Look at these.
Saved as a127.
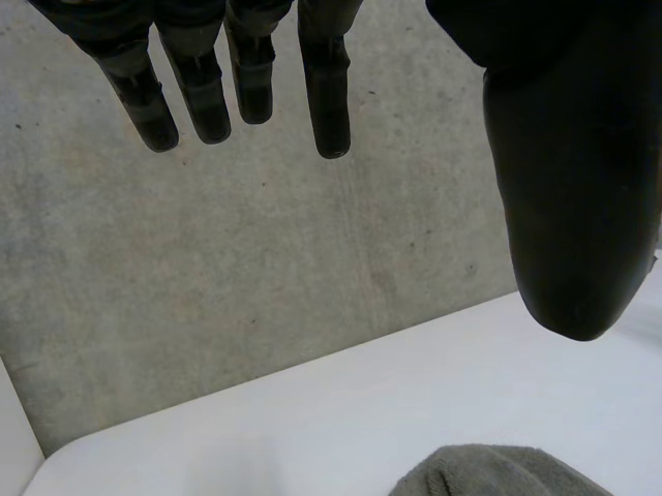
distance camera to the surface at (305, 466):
473 millimeters.
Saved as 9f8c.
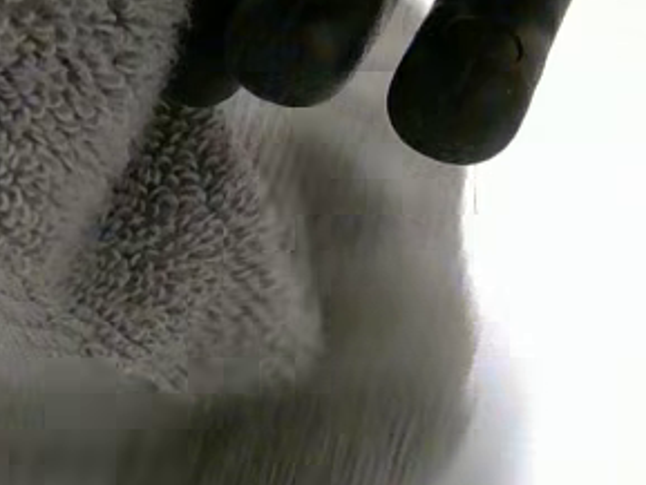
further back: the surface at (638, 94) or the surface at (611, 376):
The surface at (638, 94).
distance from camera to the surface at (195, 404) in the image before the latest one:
656 millimeters.
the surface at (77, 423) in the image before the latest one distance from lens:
636 millimeters.
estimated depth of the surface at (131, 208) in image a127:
607 millimeters.
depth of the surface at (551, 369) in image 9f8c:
291 millimeters.
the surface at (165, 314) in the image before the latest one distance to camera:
645 millimeters.
